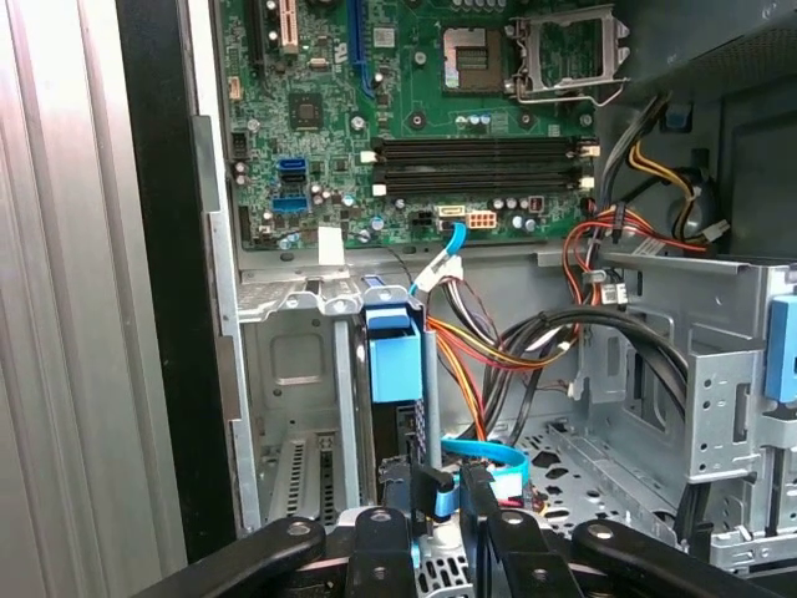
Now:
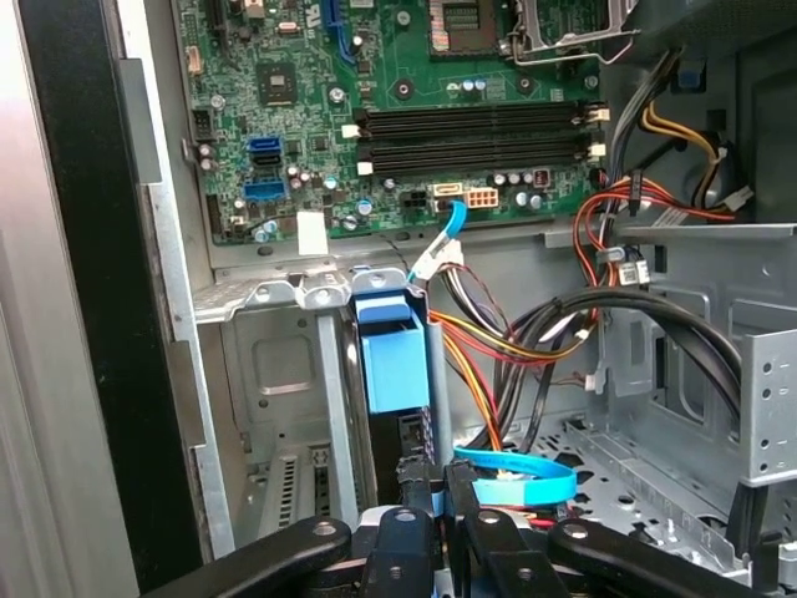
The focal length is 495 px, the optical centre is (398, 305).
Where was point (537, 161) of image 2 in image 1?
[533, 189]
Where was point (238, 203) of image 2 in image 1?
[266, 215]
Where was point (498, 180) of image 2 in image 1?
[497, 204]
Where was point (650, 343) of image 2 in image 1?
[625, 357]
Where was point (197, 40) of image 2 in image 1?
[238, 71]
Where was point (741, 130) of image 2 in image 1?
[722, 168]
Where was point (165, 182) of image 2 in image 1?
[222, 211]
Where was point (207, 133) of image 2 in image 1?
[243, 153]
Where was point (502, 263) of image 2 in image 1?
[498, 278]
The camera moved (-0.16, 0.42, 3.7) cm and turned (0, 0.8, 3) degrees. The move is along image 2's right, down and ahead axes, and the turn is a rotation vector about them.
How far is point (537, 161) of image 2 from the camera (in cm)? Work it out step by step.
In image 1: (533, 189)
Lens distortion: small
Corrected for the turn = (533, 189) rotated by (0, -0.8, -3) degrees = (519, 183)
Disparity in y = 183 - 161 = 22 px
Pixels from centre = 183 - 305 = -122 px
Depth = (focal length * move down - pixels from centre * move ahead) / disparity = (495 * 0.42 - (-122) * 3.7) / 22 = (207.9 - (-451.4)) / 22 = 659.3 / 22 = 30.0 cm
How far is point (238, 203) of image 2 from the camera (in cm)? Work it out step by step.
In image 1: (266, 215)
Lens distortion: small
Corrected for the turn = (266, 215) rotated by (0, -0.8, -3) degrees = (254, 222)
Disparity in y = 222 - 203 = 19 px
Pixels from centre = 222 - 305 = -83 px
Depth = (focal length * move down - pixels from centre * move ahead) / disparity = (495 * 0.42 - (-83) * 3.7) / 19 = (207.9 - (-307.1)) / 19 = 515 / 19 = 27.1 cm
